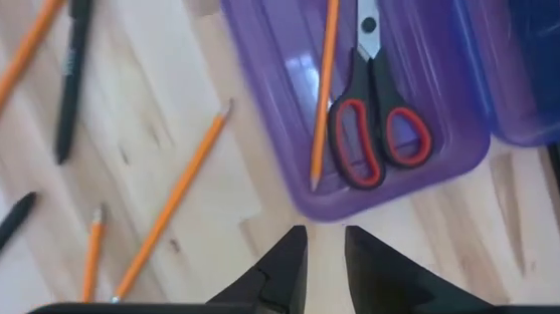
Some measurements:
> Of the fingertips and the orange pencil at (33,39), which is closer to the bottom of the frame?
the fingertips
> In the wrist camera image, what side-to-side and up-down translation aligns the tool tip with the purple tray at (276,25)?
0.024 m left, 0.079 m up
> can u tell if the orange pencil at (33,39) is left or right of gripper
left
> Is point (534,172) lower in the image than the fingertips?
no
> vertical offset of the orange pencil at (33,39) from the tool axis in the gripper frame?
0.069 m up
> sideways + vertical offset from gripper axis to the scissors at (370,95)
0.043 m right, 0.031 m up
